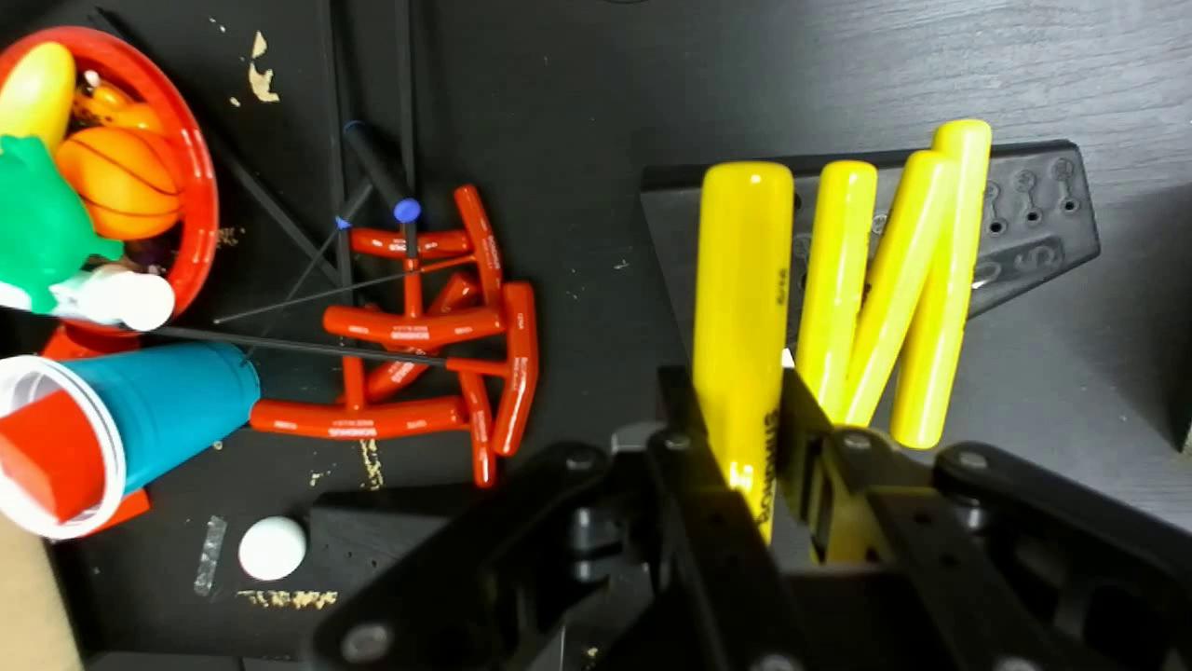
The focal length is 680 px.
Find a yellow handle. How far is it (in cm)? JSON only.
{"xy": [747, 206], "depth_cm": 14.2}
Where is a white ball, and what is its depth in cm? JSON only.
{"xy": [271, 543], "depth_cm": 44.5}
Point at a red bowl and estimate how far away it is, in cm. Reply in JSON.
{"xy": [105, 54], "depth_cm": 36.9}
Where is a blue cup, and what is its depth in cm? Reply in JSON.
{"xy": [180, 390], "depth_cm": 39.5}
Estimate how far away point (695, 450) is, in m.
0.125
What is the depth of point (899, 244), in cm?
19.9
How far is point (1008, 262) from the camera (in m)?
0.308
